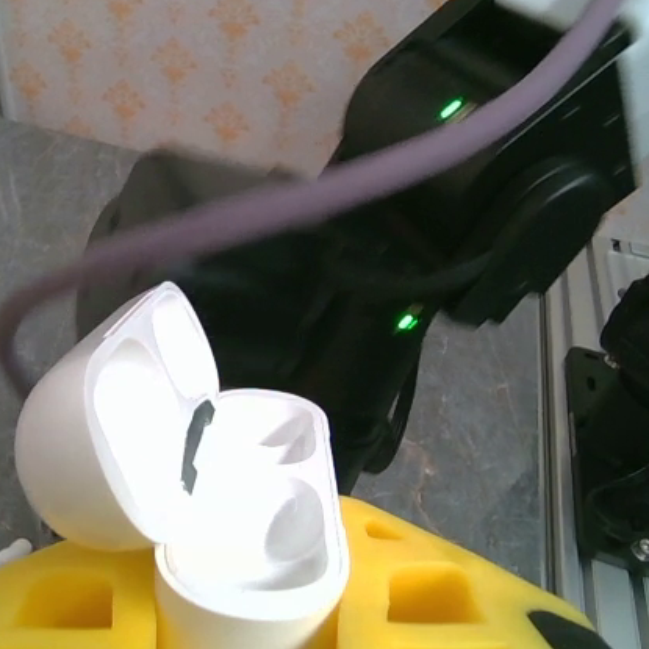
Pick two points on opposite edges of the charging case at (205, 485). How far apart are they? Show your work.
Real size ≈ 3.7 cm
Edges: (59, 361), (338, 597)
Apparent size = √((338 - 59)² + (597 - 361)²) = 365 px
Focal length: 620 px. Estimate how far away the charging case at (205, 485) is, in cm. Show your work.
Depth = focal length · real size / apparent size = 620 · 3.7 / 365 = 6.3 cm
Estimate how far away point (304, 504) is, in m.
0.072
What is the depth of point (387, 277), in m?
0.184
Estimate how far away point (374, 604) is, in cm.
6.2
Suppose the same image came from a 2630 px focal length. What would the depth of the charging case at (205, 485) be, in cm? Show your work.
Depth = focal length · real size / apparent size = 2630 · 3.7 / 365 = 26.7 cm
